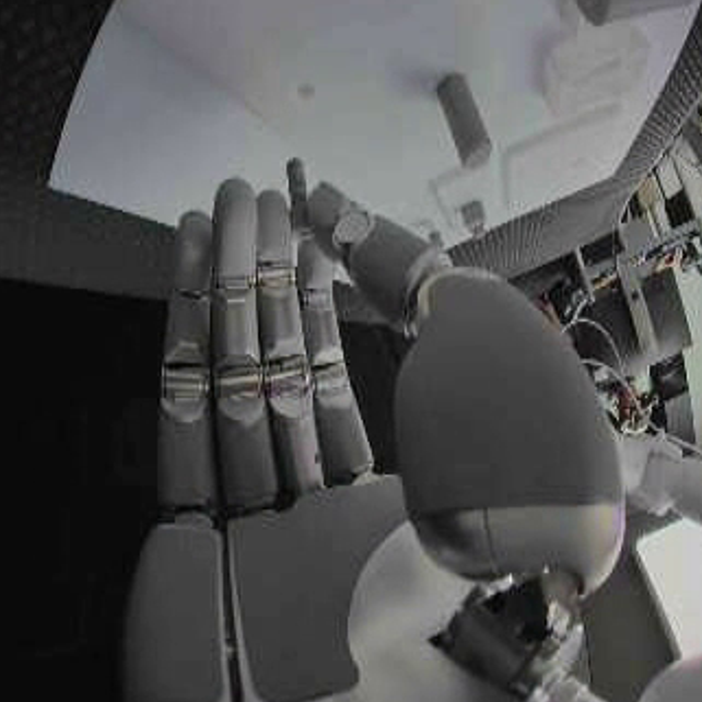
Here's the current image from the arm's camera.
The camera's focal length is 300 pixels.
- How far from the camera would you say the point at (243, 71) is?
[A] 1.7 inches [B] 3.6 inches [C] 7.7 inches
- [B] 3.6 inches
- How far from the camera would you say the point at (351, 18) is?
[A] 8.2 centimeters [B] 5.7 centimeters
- [A] 8.2 centimeters
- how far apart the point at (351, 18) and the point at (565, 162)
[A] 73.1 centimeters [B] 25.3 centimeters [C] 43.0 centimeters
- [B] 25.3 centimeters
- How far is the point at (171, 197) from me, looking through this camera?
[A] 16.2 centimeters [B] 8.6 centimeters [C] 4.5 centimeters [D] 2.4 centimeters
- [A] 16.2 centimeters
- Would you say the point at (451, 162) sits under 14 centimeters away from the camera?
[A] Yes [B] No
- [B] No
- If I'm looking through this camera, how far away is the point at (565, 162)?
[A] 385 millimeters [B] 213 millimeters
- [B] 213 millimeters
